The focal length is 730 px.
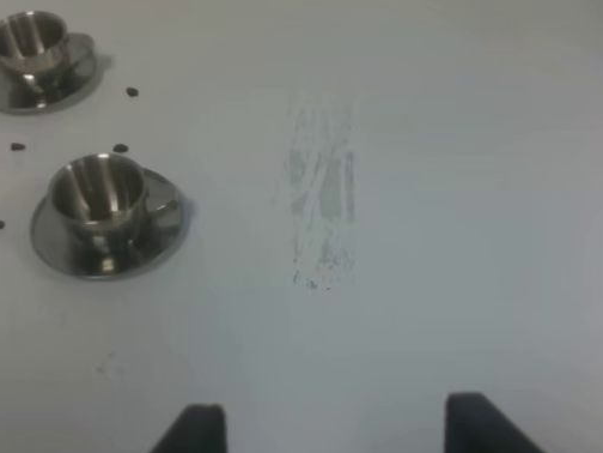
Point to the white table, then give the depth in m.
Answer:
(458, 200), 0.472 m

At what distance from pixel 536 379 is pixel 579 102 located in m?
0.24

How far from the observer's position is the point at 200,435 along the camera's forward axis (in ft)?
0.33

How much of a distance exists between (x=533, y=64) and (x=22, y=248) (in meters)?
0.39

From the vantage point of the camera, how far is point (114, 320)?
40.9 centimetres

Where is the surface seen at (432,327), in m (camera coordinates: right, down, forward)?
(0.074, 0.057, 0.408)

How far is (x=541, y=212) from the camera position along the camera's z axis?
0.47m

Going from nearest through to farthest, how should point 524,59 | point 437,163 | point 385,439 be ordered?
1. point 385,439
2. point 437,163
3. point 524,59

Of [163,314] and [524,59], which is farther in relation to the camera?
[524,59]

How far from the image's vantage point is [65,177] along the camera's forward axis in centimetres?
42.8

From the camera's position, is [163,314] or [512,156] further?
[512,156]

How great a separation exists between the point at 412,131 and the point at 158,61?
203mm

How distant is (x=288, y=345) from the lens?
1.312 feet

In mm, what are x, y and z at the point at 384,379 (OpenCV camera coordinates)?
(44, 81, 386)

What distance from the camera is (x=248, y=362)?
0.39m

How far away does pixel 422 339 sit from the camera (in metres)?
0.40

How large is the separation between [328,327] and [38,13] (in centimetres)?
32.1

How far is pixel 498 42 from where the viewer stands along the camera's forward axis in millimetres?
583
